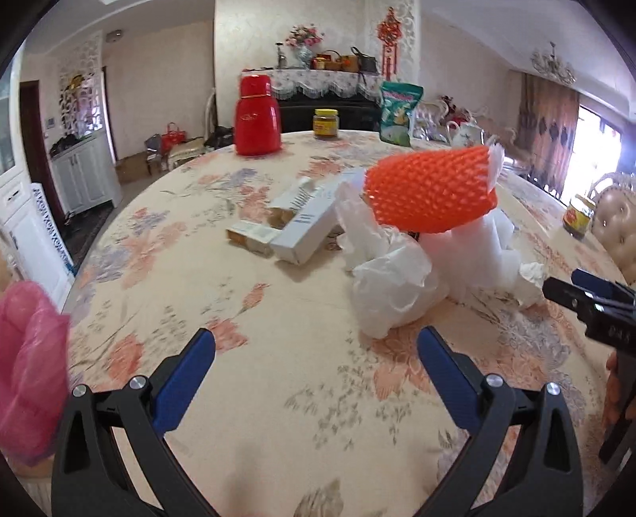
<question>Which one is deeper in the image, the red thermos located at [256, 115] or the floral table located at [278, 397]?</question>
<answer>red thermos</answer>
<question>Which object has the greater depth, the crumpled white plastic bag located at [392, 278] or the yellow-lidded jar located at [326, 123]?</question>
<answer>yellow-lidded jar</answer>
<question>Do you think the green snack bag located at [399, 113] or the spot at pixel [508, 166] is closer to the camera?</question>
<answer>green snack bag located at [399, 113]</answer>
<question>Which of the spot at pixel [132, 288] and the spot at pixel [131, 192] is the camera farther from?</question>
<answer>spot at pixel [131, 192]</answer>
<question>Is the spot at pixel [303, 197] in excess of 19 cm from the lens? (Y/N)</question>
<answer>Y</answer>
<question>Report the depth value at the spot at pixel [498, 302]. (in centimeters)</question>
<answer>21.5</answer>
